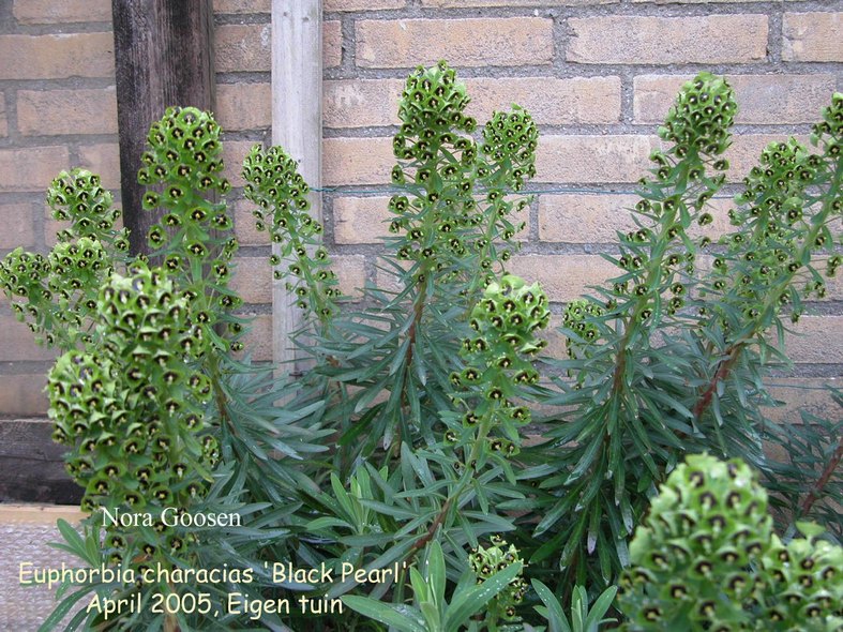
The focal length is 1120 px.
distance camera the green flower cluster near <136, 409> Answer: 78.6 centimeters
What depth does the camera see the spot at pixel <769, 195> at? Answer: 103.3 centimeters
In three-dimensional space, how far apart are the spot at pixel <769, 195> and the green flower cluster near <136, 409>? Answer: 60.1 centimeters
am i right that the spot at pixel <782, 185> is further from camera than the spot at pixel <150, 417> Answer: Yes
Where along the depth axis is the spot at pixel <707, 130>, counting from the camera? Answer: 93.5 centimeters
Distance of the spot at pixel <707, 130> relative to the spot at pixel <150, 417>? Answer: 50.5 centimeters
